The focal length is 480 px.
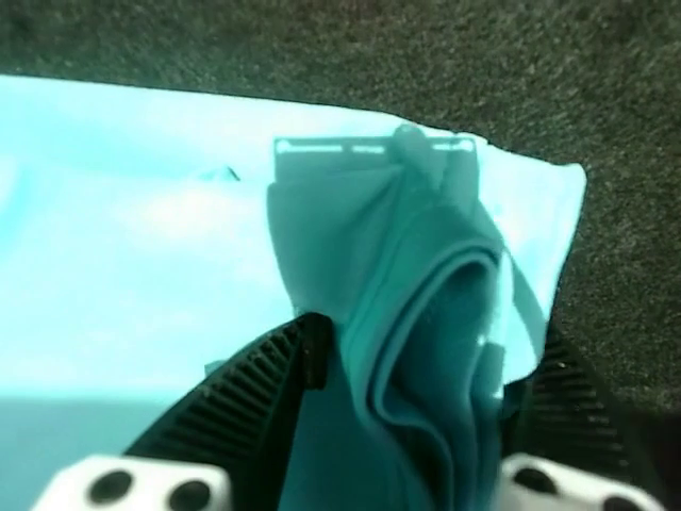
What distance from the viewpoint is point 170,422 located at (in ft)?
0.31

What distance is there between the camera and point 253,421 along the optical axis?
96mm

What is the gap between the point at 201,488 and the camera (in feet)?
0.26

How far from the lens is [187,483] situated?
7.8cm

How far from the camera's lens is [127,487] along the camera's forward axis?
7.7 centimetres

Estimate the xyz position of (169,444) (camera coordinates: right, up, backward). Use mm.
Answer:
(-34, -35, -89)

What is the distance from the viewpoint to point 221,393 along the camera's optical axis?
0.331 ft

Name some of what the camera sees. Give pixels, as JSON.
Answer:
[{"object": "teal shirt", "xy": [426, 319]}]

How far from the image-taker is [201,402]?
98 millimetres

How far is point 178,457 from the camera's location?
0.282 feet

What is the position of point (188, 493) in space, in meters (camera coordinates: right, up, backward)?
(-0.027, -0.038, -0.078)
